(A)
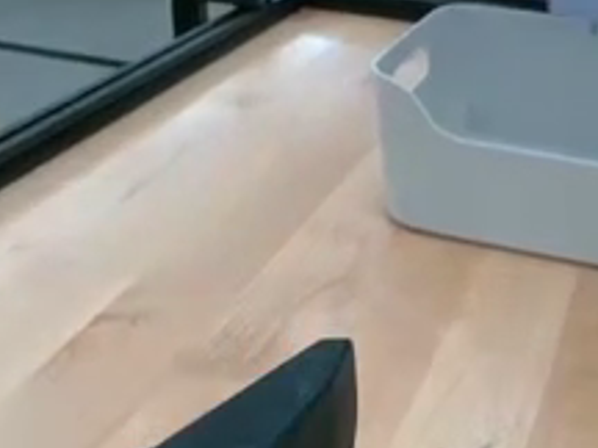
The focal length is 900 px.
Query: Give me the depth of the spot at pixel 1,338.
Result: 38.6 centimeters
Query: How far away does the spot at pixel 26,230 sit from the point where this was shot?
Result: 46.1 centimeters
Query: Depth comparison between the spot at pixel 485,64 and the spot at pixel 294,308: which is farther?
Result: the spot at pixel 485,64
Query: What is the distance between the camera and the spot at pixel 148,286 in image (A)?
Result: 41.5 centimeters
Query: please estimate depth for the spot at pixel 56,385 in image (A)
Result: 36.0 centimeters
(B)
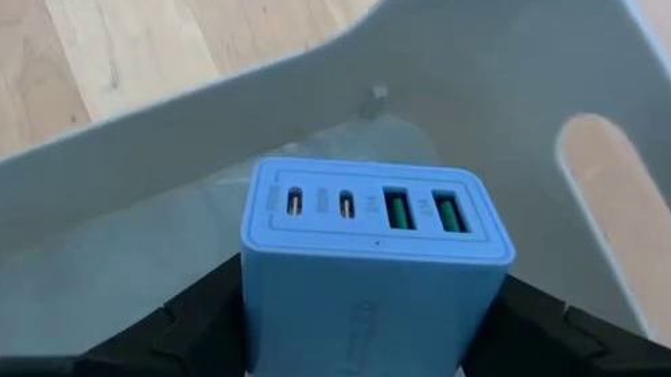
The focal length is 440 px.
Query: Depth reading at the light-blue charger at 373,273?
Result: 7.1 centimeters
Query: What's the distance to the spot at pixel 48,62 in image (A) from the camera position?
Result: 309.6 centimeters
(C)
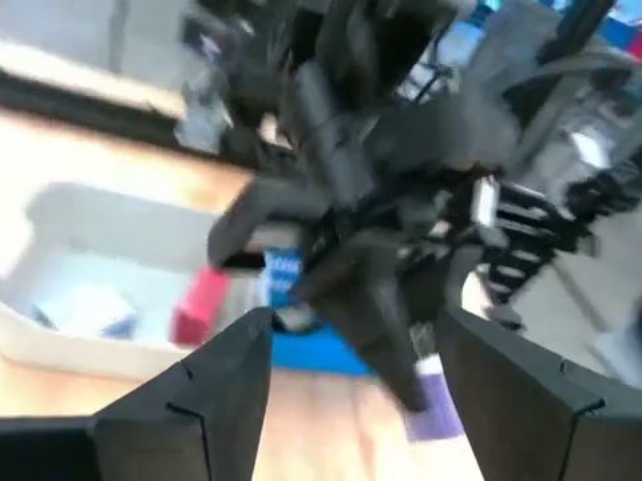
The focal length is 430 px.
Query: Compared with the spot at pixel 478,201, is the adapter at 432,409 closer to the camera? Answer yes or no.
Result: yes
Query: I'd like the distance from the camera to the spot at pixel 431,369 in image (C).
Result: 19.5 centimeters
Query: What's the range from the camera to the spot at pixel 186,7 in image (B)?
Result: 15.4 centimeters
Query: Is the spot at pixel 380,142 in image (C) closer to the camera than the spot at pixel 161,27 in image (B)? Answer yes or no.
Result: no
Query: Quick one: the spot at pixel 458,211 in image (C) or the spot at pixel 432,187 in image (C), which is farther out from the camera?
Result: the spot at pixel 458,211 in image (C)
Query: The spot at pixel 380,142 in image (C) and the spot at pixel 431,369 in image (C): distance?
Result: 11.5 centimeters
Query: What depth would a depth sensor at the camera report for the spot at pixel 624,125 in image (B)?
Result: 9.0 centimeters
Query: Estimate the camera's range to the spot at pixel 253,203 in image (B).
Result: 7.5 centimeters
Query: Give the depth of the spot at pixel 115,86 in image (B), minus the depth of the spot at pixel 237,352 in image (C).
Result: 6.7 centimeters
